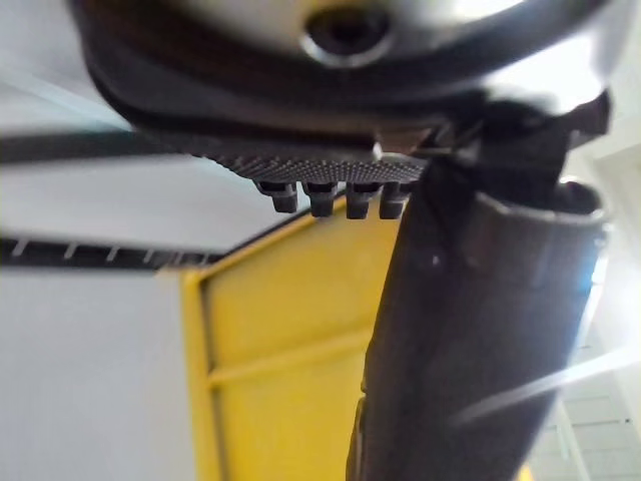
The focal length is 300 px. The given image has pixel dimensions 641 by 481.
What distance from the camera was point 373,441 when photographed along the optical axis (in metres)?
0.07

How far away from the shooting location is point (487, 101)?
41 millimetres

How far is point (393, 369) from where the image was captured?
0.06m

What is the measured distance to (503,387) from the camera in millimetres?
58

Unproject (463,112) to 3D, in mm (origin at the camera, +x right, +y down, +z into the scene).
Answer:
(18, -21, 42)

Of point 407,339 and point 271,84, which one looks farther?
point 407,339

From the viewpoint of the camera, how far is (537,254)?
49 millimetres

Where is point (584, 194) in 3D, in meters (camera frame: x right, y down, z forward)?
(0.041, -0.011, 0.050)

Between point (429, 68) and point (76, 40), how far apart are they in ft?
0.92

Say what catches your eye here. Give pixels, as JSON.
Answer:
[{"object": "yellow shelf", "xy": [270, 331]}]

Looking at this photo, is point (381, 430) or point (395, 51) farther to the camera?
point (381, 430)

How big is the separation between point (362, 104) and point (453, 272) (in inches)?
1.27

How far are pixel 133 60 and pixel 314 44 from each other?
0.073ft

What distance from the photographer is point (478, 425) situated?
0.200ft

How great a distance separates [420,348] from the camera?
2.37 inches

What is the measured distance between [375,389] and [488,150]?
0.05m

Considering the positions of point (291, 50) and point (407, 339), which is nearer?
point (291, 50)

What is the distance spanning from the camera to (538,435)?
0.06 meters
